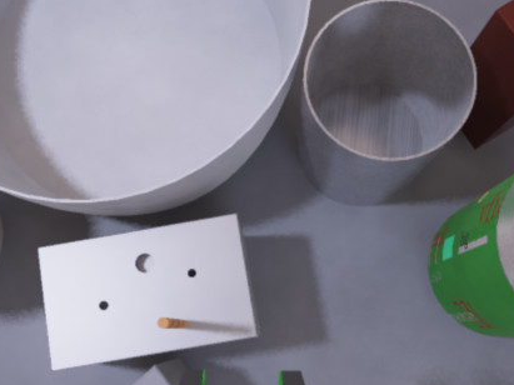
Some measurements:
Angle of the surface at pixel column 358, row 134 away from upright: 90 degrees
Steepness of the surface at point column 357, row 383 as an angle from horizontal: 0 degrees
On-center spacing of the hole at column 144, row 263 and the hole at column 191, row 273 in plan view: 22 millimetres
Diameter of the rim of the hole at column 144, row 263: 9 millimetres
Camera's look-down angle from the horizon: 77 degrees
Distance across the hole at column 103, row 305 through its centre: 5 millimetres
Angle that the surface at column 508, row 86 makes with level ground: 90 degrees
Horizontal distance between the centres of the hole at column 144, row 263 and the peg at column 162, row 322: 33 millimetres
